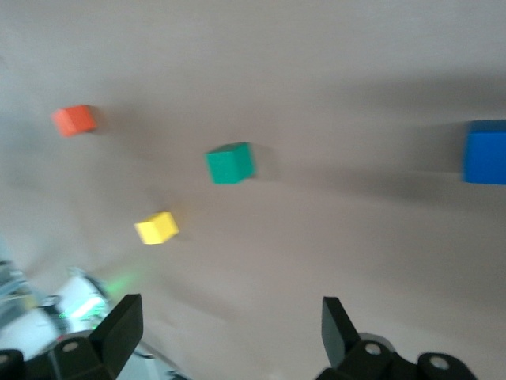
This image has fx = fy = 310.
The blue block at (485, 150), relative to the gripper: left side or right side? Right
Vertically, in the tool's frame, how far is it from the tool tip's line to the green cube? Up by 66 mm
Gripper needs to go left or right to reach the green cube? Left
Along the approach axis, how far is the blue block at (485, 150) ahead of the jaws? ~118 mm
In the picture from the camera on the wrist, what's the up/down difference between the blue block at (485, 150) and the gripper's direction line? Up by 84 mm
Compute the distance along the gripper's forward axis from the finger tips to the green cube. ~280 mm
